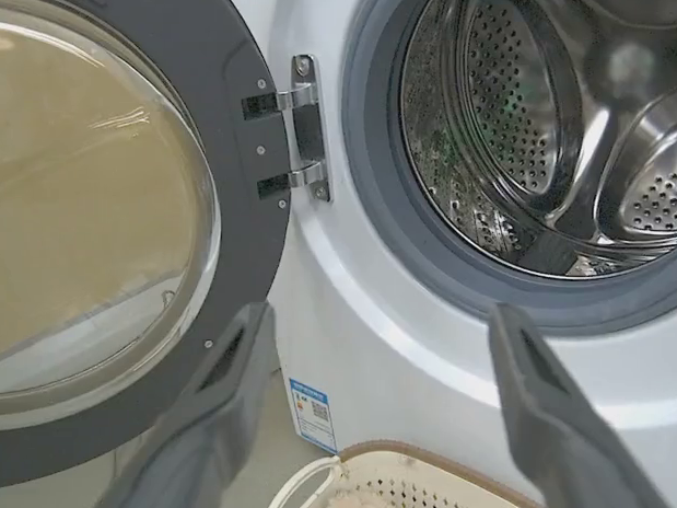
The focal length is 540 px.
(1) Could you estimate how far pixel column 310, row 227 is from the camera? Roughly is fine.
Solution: About 23 inches
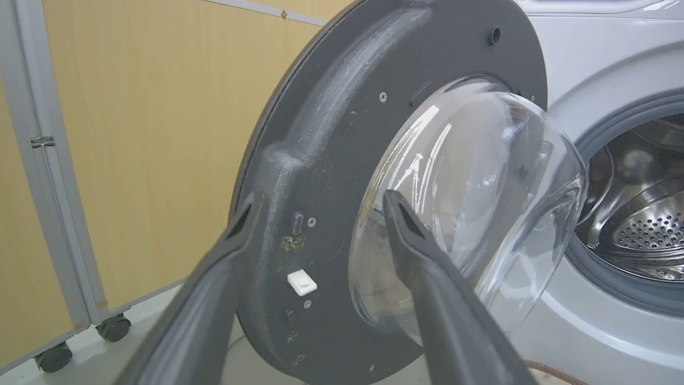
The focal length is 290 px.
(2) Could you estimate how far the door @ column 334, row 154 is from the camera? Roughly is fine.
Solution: About 8 inches
